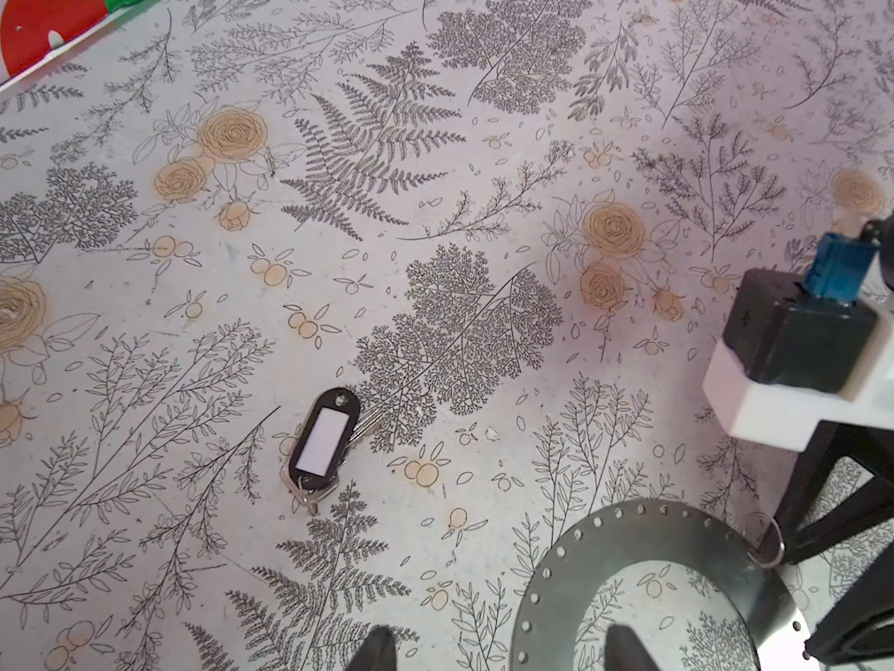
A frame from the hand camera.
(1) Which image half, left or right, should the arm drop a lid in so it shares a side with the black box located at <795, 337>?
[A] left [B] right
Solution: B
(2) Seen from the wrist camera, if the black-rimmed oval tag located at <321, 445> were carried over to a box held by the gripper, which way would the black-rimmed oval tag located at <321, 445> move, right or left?
[A] right [B] left
Solution: A
(3) If the image were cropped to keep only x >= width / 2, would the black box located at <795, 337> be cut out?
[A] no [B] yes
Solution: A
